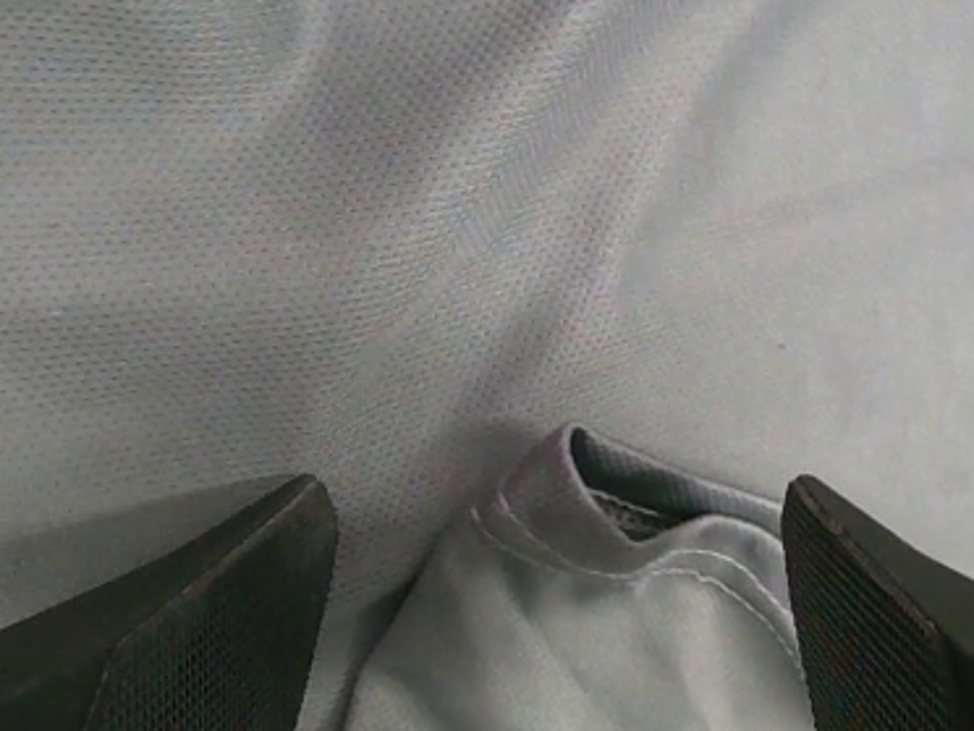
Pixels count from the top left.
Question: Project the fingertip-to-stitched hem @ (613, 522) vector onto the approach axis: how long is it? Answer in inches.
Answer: 0.3 inches

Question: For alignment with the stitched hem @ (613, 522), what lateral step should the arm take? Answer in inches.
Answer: Right by 0.4 inches

